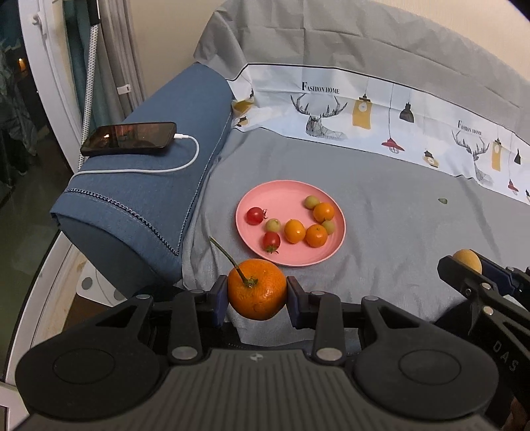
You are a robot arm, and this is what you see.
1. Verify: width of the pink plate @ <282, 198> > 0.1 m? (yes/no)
yes
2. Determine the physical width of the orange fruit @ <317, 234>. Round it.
around 0.04 m
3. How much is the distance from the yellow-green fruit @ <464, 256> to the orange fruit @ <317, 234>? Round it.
around 0.28 m
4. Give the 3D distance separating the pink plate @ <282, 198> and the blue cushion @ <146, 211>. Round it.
around 0.27 m
